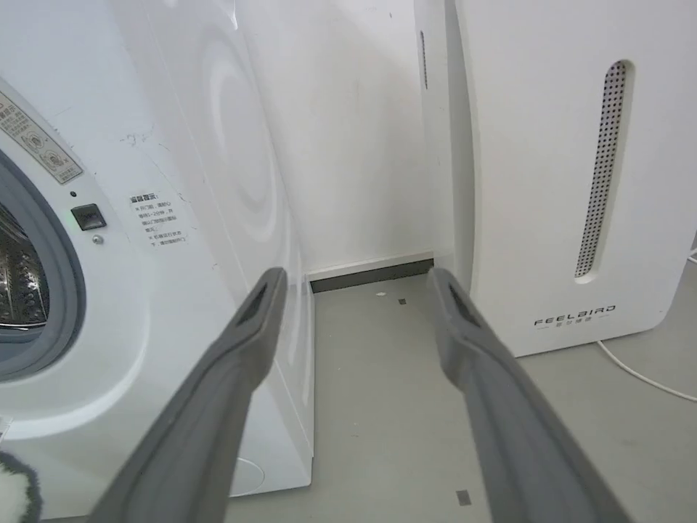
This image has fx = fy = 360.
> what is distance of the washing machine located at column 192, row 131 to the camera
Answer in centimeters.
About 32.0 cm
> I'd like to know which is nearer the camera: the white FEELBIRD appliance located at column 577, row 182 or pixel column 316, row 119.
The white FEELBIRD appliance located at column 577, row 182
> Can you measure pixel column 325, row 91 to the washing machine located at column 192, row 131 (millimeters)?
About 498 mm
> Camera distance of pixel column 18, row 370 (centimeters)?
About 39.7 cm
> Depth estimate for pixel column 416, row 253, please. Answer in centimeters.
About 94.8 cm
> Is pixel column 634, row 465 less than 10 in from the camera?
Nope
